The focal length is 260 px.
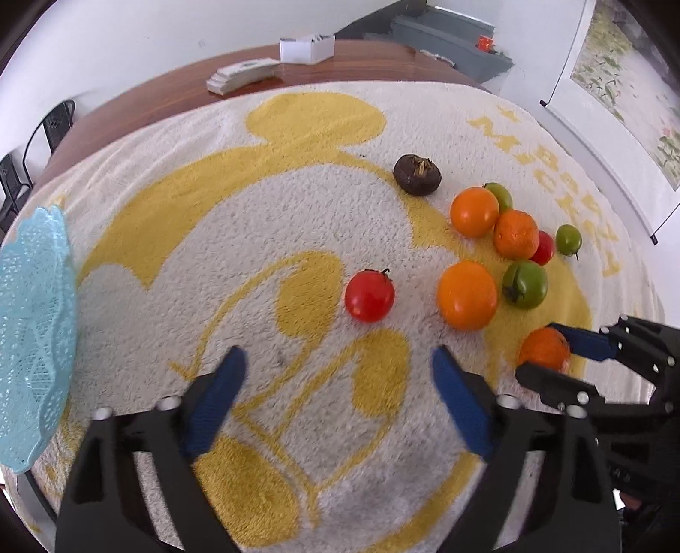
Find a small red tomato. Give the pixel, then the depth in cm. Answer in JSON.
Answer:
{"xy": [369, 296], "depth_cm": 13.2}

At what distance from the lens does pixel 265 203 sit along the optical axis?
184 millimetres

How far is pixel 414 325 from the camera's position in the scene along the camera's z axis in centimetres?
14.7

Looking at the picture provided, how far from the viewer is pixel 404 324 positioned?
0.481 feet

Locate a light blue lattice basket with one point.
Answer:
(31, 331)

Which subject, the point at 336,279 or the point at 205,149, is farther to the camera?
the point at 205,149

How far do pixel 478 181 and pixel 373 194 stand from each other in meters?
0.12

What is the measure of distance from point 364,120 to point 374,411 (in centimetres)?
27.3

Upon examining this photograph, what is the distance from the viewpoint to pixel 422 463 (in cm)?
10.8

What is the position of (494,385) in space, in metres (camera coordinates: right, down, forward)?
(0.094, 0.066, 0.131)

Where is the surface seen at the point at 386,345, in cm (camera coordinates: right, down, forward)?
(2.6, 3.8, 14.0)

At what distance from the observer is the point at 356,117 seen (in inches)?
9.99

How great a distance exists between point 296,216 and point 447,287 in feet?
0.36

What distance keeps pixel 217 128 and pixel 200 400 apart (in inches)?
10.77

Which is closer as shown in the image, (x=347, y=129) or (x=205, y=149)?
(x=205, y=149)

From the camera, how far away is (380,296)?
0.435ft

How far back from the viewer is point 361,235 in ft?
0.58

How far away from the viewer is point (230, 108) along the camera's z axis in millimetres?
257
